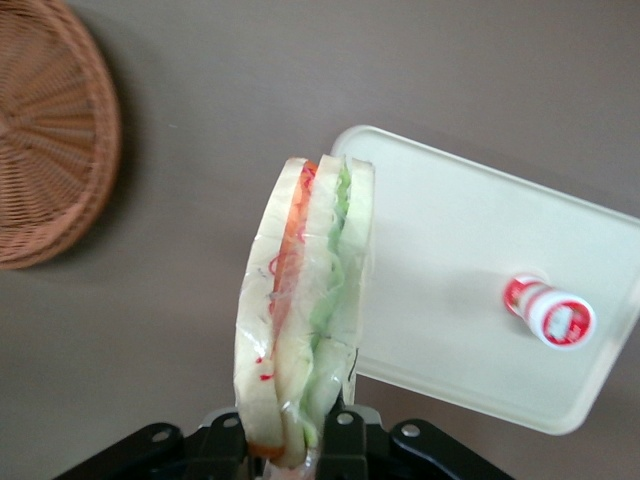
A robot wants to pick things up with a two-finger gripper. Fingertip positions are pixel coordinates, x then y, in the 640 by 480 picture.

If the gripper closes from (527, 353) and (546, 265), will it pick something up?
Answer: Yes

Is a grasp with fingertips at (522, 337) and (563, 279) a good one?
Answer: Yes

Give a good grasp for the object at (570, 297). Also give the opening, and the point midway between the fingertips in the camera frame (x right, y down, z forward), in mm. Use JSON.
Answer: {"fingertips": [[527, 342], [573, 282]], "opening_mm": 71, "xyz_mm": [217, 65, 369]}

